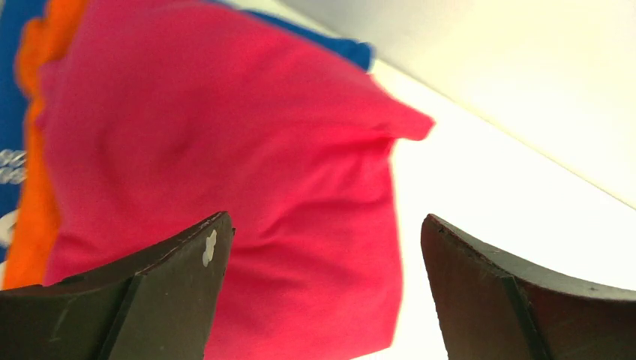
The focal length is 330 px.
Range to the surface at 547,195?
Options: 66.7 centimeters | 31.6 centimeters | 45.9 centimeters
45.9 centimeters
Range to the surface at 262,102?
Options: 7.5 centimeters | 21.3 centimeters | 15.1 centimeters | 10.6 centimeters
21.3 centimeters
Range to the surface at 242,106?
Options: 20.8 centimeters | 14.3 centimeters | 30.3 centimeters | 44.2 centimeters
20.8 centimeters
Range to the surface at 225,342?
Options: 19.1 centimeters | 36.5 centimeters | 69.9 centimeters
19.1 centimeters
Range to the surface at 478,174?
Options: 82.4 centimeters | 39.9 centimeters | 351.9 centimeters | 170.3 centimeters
39.9 centimeters
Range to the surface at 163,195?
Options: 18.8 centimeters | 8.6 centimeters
18.8 centimeters
